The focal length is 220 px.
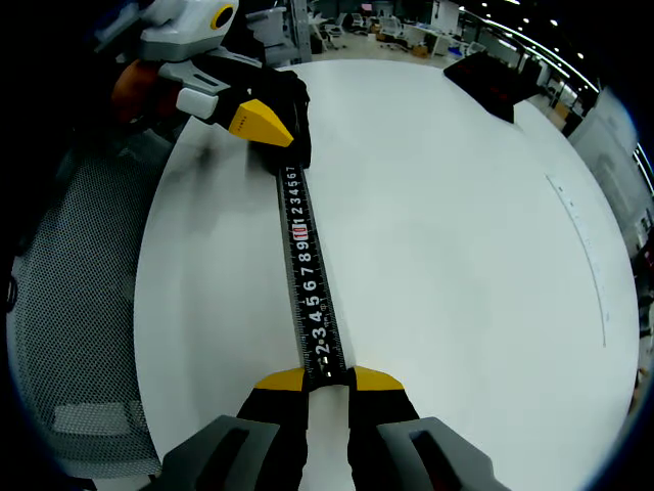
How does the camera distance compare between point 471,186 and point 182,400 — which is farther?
point 471,186

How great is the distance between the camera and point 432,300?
0.457ft

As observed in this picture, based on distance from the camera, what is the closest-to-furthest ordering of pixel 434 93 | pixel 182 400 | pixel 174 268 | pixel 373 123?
pixel 182 400
pixel 174 268
pixel 373 123
pixel 434 93

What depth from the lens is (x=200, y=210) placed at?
18.3 centimetres

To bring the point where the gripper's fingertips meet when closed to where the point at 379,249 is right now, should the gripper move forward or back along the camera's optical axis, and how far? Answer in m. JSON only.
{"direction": "forward", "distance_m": 0.031}

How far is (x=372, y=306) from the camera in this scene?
141mm

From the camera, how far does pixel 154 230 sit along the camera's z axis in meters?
0.18

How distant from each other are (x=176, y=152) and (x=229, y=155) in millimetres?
127

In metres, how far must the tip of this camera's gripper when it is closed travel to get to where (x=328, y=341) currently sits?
0.02

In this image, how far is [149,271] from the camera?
15.9 centimetres

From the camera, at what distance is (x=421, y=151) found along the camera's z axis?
0.20 meters

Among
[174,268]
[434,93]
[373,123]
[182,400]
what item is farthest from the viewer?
[434,93]

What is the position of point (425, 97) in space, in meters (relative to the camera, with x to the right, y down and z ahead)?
(0.159, -0.270, 0.259)

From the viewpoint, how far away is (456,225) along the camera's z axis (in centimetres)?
16.1

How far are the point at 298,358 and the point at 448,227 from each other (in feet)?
0.50

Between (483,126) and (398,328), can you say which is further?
(483,126)

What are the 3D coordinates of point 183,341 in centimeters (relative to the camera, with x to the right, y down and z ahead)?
(-11.5, 6.4, 13.4)

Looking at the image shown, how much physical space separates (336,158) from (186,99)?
154mm

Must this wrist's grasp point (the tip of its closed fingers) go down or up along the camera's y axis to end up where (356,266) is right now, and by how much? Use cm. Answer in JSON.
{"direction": "up", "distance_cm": 5.7}

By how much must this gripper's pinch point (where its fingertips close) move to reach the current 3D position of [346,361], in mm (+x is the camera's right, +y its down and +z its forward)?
(7, 3, 3)

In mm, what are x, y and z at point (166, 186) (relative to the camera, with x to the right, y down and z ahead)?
(-210, -94, 208)

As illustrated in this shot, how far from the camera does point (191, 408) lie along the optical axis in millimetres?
112

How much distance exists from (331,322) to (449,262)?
4.01 inches

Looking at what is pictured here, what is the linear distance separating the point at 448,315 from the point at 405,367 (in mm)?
48

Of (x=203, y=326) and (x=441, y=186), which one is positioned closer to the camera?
(x=203, y=326)

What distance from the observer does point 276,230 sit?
16.7cm

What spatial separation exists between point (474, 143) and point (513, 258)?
0.16 meters
